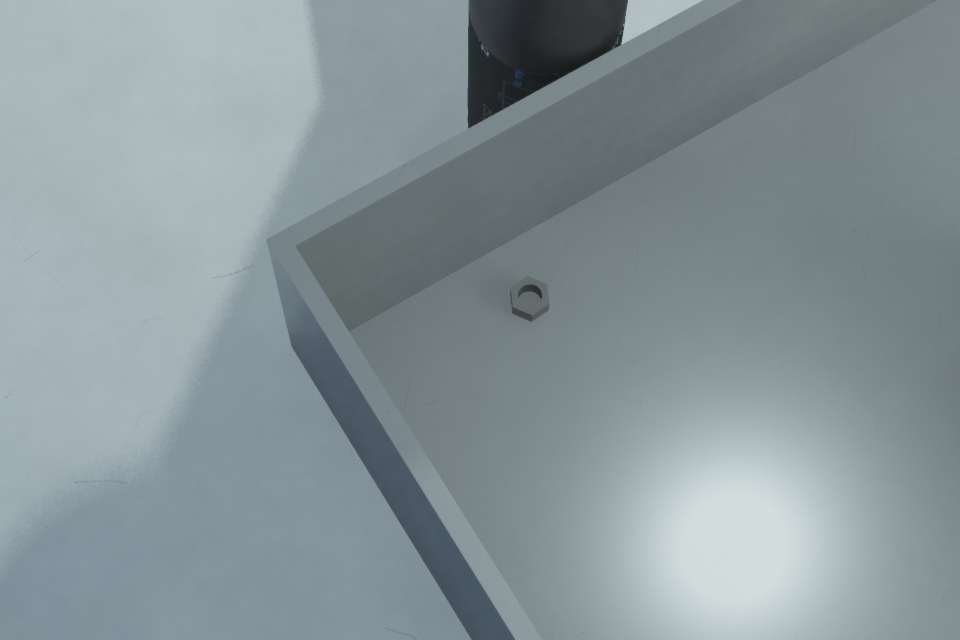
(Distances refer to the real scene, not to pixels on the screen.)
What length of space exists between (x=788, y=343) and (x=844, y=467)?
0.060 metres

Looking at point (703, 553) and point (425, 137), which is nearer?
point (703, 553)

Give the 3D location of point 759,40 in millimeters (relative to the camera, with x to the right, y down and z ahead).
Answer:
(118, -118, 839)

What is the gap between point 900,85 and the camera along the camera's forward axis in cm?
90.8

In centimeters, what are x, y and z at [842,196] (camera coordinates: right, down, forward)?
(16.2, -5.5, 88.8)

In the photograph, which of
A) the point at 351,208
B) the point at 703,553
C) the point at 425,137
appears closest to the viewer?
the point at 351,208

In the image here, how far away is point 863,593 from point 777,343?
115 millimetres

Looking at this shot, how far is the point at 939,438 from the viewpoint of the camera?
2.785 ft

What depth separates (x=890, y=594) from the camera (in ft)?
2.706

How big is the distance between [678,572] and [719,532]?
25mm

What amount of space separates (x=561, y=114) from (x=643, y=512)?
6.85 inches

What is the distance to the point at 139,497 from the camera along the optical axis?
83.9 cm

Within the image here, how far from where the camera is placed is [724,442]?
847 mm

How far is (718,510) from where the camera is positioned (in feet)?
2.745

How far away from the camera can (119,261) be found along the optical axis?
2.878 feet

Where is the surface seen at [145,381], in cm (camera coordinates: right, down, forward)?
(-14.5, 2.7, 85.8)

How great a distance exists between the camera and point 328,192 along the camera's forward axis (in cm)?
89.0

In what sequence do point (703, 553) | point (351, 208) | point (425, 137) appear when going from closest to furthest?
point (351, 208)
point (703, 553)
point (425, 137)

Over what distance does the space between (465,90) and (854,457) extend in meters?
0.242

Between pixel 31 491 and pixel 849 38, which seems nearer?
pixel 31 491

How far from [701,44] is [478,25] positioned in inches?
3.66

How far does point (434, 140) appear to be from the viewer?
899mm
